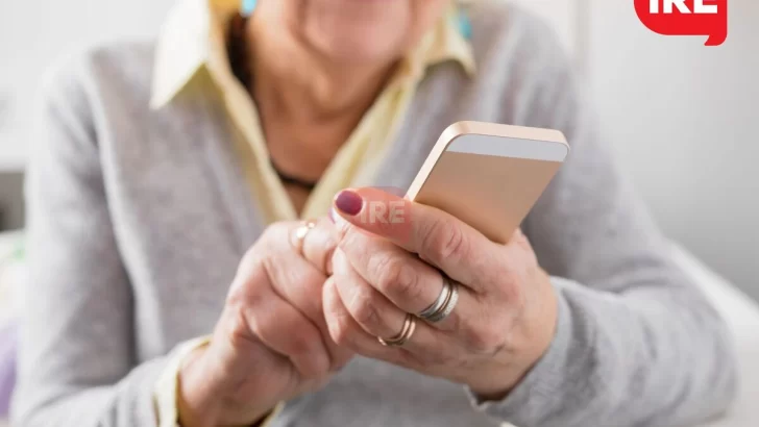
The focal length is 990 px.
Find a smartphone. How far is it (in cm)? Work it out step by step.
Location: (490, 174)
Edges: (407, 195), (567, 153)
Apparent span = √((567 - 407)² + (195 - 153)²) = 165 px
Physical span ≈ 7.0 cm
Depth = focal length × physical span / apparent span = 990 × 7.0 / 165 = 42.0 cm
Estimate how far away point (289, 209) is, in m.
0.681
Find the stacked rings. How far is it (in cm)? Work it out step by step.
Location: (442, 303)
Edges: (429, 321), (456, 283)
Apparent span = √((456 - 429)² + (321 - 283)²) = 47 px
Physical span ≈ 2.1 cm
Depth = focal length × physical span / apparent span = 990 × 2.1 / 47 = 44.2 cm
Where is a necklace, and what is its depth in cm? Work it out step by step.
Location: (247, 80)
Edges: (233, 16), (293, 184)
Apparent span = √((293 - 233)² + (184 - 16)²) = 178 px
Physical span ≈ 12.9 cm
Depth = focal length × physical span / apparent span = 990 × 12.9 / 178 = 71.7 cm
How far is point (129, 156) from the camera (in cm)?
67.5
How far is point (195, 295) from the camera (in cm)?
66.9
